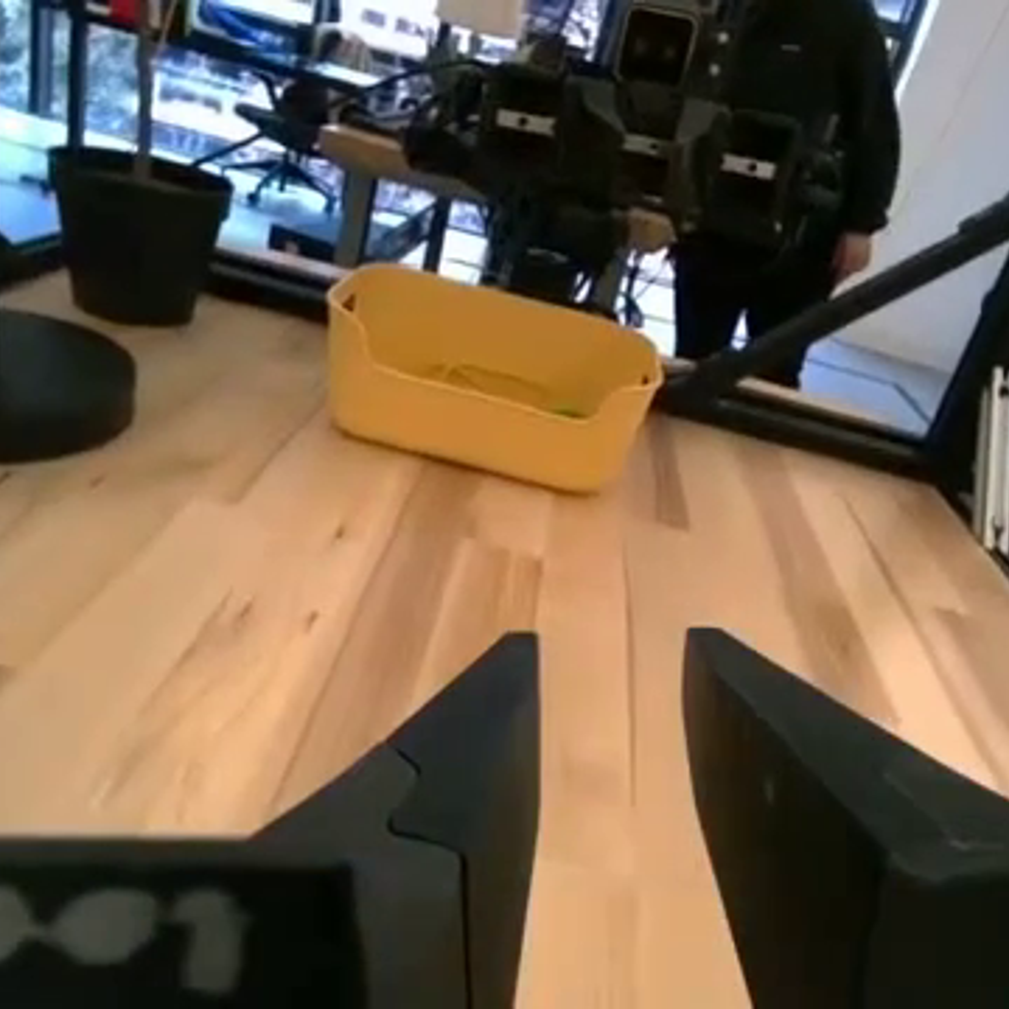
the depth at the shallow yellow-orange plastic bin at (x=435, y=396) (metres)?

0.532 metres.

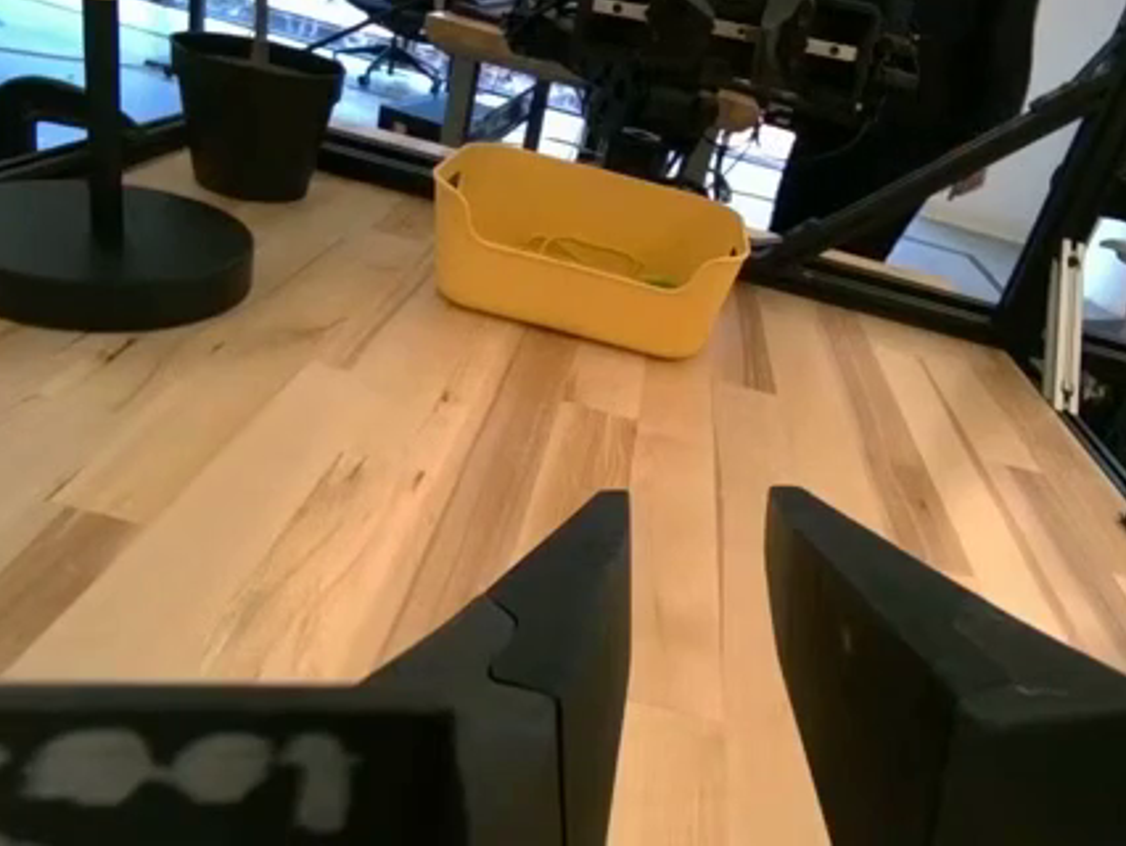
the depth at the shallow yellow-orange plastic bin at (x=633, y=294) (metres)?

0.533 metres.

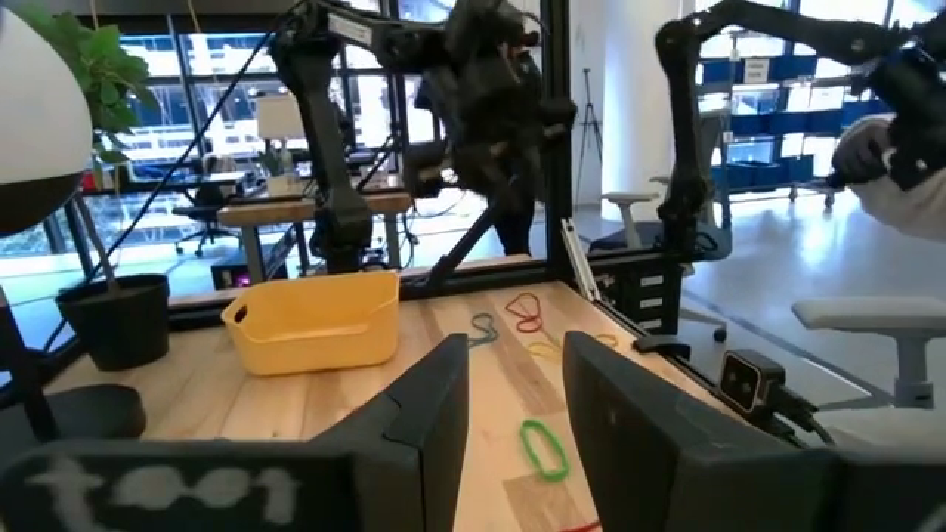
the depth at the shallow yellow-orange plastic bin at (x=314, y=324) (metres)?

0.680 metres.

